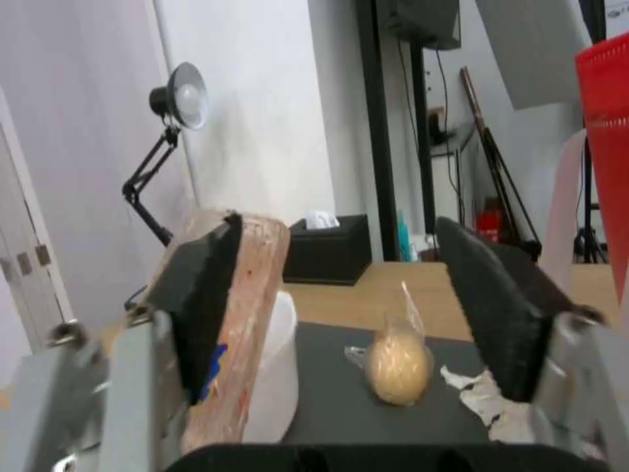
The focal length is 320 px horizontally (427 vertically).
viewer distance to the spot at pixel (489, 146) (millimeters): 2420
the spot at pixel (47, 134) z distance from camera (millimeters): 1070
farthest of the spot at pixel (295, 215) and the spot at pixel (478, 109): spot at pixel (478, 109)
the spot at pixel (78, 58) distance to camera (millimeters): 1160
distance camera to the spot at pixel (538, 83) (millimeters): 1518
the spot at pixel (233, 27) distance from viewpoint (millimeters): 871
